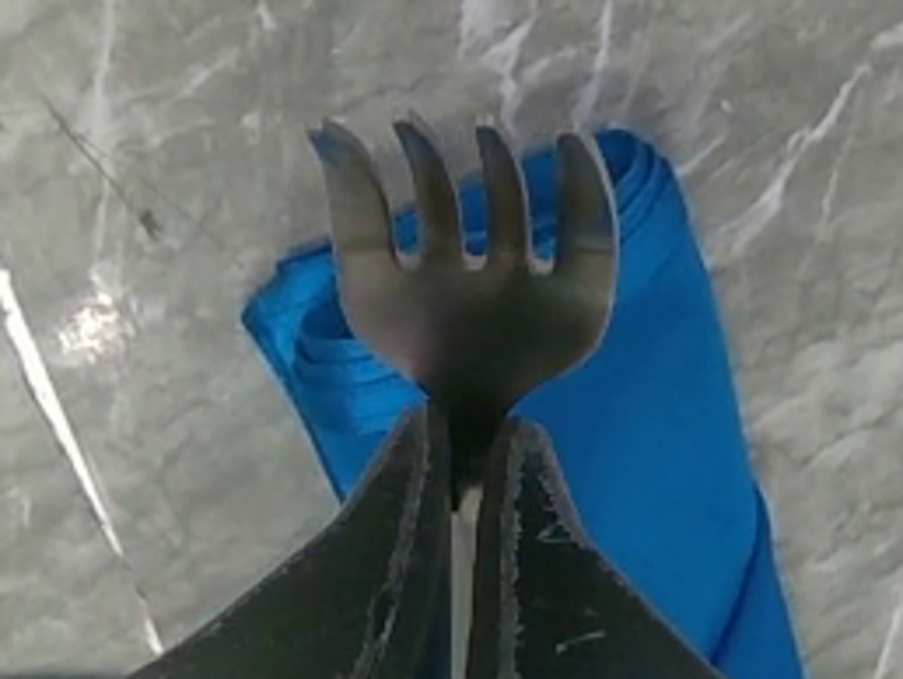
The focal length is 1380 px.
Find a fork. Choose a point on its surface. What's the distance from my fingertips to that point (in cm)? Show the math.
Where the fingertips would meet: pixel (483, 441), depth ≈ 14.9 cm
Fork: pixel (477, 330), depth ≈ 13.5 cm
Ahead = object depth − fingertip depth = 13.5 − 14.9 = -1.4 cm
Right of the fingertips ≈ 0.0 cm
Down from the fingertips ≈ -1.3 cm
Total distance = √(ahead² + right² + down²) = √((-1.4)² + 0.0² + (-1.3)²) = 1.9 cm
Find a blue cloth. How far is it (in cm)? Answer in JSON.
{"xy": [649, 435], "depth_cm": 25.8}
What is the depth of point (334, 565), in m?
0.098
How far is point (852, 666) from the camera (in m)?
0.321
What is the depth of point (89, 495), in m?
0.249
